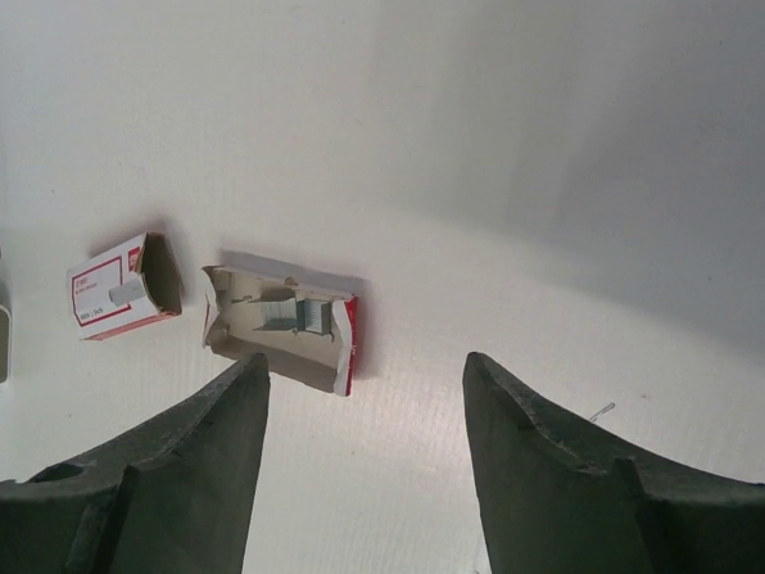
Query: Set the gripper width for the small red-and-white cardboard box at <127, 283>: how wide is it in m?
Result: approximately 0.039 m
